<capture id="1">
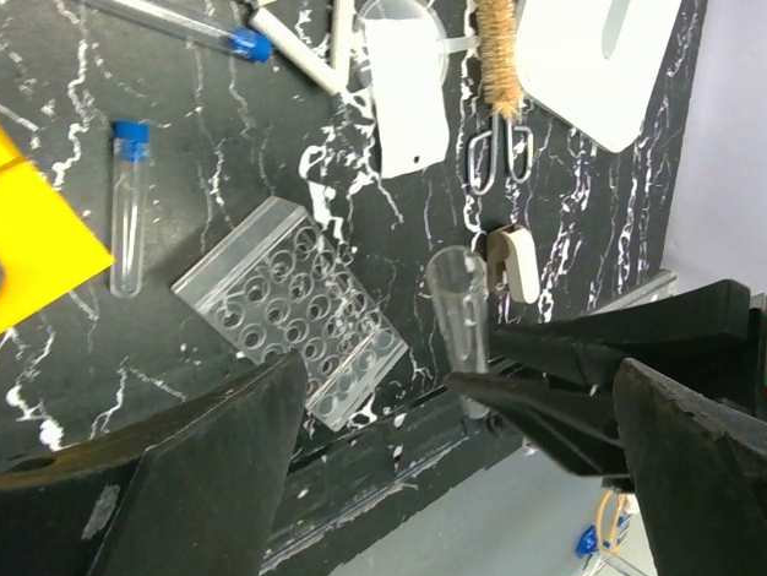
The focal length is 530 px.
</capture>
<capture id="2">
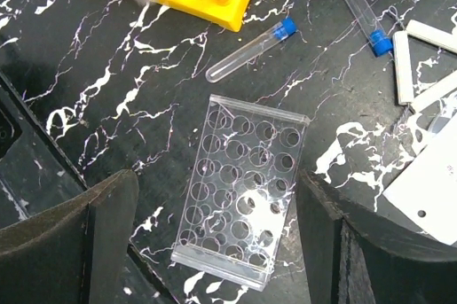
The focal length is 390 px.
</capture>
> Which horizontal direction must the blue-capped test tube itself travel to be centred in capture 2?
left
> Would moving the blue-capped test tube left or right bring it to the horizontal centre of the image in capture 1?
right
